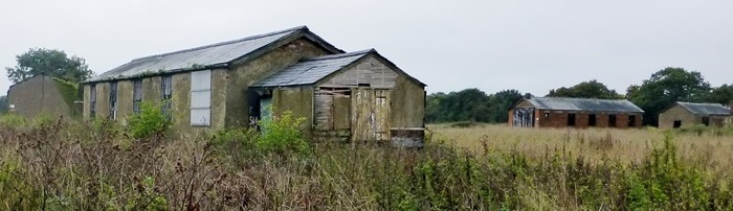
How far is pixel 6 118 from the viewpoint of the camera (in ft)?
77.7

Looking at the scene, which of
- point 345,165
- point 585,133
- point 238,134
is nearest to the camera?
point 345,165

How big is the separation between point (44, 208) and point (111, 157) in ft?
4.16

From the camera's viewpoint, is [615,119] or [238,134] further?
[615,119]

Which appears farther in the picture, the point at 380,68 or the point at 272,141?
the point at 380,68

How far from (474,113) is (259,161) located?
5700 cm

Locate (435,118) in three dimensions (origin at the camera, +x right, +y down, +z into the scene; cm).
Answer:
(663, 126, 6875)

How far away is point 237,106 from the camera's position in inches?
757

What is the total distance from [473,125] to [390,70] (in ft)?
118

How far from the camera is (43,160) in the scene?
7.03 meters

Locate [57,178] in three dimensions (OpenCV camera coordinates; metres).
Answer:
(-2.81, 0.66, 6.46)

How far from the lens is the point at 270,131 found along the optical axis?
1396cm

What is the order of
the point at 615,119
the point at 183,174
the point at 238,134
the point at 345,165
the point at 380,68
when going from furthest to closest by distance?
the point at 615,119, the point at 380,68, the point at 238,134, the point at 345,165, the point at 183,174

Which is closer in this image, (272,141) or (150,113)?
(272,141)

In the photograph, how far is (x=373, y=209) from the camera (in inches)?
245

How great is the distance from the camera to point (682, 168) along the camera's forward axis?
21.4 feet

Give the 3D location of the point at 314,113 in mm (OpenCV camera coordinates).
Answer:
(-1269, 192, 17422)

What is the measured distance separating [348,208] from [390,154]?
15.2 feet

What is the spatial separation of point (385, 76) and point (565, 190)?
12.3 meters

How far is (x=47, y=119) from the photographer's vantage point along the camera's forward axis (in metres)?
21.5

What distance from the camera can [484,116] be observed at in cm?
6531

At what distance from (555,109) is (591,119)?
4016 mm

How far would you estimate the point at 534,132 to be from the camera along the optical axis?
3241cm
